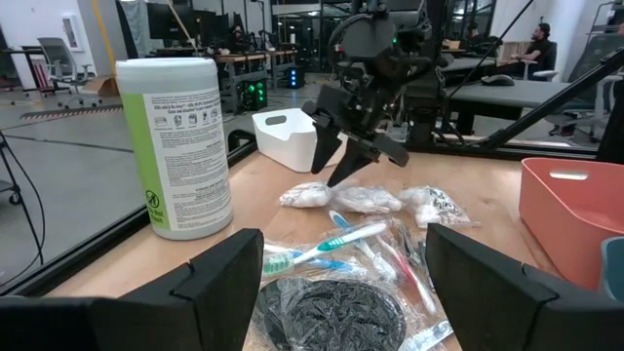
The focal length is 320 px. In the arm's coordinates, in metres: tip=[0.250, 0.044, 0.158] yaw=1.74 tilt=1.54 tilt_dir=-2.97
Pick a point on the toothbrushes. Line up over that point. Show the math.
Toothbrushes: at (336, 242)
Where the gripper would land: below the image
Error right in the image ~ 0.014 m
Error up in the image ~ 0.216 m
Image right, in the arm's axes = (cos(yaw), sin(yaw)) = (cos(1.74), sin(1.74)) = (-0.168, 0.986)
Image up, in the arm's axes = (-sin(yaw), cos(yaw)) = (-0.986, -0.168)
Move = error right * image right + error up * image up = 0.014 * (-0.168, 0.986) + 0.216 * (-0.986, -0.168) = (-0.215, -0.022) m
Target = tip + move = (0.250, 0.044) + (-0.215, -0.022) = (0.035, 0.022) m
Distance to move = sqrt((-0.215)**2 + (-0.022)**2) = 0.216 m
Lined up before moving (within 0.02 m)? 0.216 >= 0.02, so no
